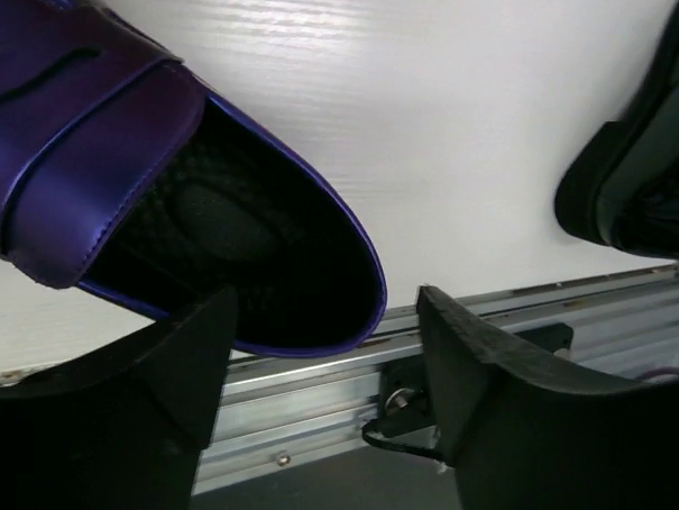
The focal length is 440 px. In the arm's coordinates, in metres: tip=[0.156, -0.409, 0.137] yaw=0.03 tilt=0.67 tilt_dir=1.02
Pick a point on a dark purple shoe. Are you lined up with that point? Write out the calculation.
Dark purple shoe: pixel (131, 189)
Going straight down, the gripper lands at: (247, 208)
Gap right in the image: about -0.055 m
Gap up in the image: about 0.041 m
Image right, in the arm's axes = (cos(yaw), sin(yaw)) = (cos(0.03), sin(0.03)) = (1.000, 0.030)
Image up, in the arm's axes = (-sin(yaw), cos(yaw)) = (-0.030, 1.000)
Move = gap right * image right + gap up * image up = -0.055 * (1.000, 0.030) + 0.041 * (-0.030, 1.000) = (-0.056, 0.039) m
Goal = tip + move = (0.156, -0.409) + (-0.056, 0.039) = (0.100, -0.370) m
Distance to move = sqrt((-0.056)^2 + 0.039^2) = 0.068 m
Lined up (within 0.02 m)? 0.068 >= 0.02, so no
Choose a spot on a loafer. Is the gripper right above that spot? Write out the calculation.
Loafer: pixel (627, 194)
Going straight down, the gripper lands at: (247, 208)
Gap right in the image: about 0.260 m
Gap up in the image: about -0.006 m (as if seen from straight overhead; perspective puts the point's pixel above the landing spot)
Image right, in the arm's axes = (cos(yaw), sin(yaw)) = (cos(0.03), sin(0.03)) = (1.000, 0.030)
Image up, in the arm's axes = (-sin(yaw), cos(yaw)) = (-0.030, 1.000)
Move = gap right * image right + gap up * image up = 0.260 * (1.000, 0.030) + (-0.006) * (-0.030, 1.000) = (0.260, 0.002) m
Goal = tip + move = (0.156, -0.409) + (0.260, 0.002) = (0.416, -0.407) m
Distance to move = sqrt(0.260^2 + 0.002^2) = 0.260 m
Lined up (within 0.02 m)? 0.260 >= 0.02, so no
